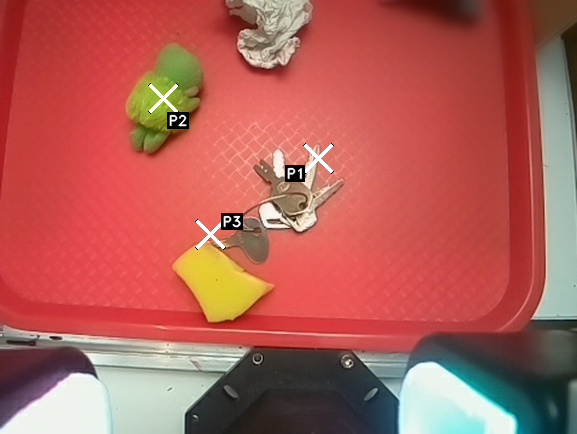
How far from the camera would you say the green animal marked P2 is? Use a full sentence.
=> The green animal marked P2 appears at a camera distance of 0.282 m.
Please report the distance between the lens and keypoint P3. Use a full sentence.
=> From the lens, keypoint P3 is about 0.291 m away.
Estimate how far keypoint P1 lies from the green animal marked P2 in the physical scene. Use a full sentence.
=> The green animal marked P2 and keypoint P1 are 0.123 m apart.
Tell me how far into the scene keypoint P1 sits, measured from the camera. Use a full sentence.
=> The camera sees keypoint P1 at a depth of 0.305 m.
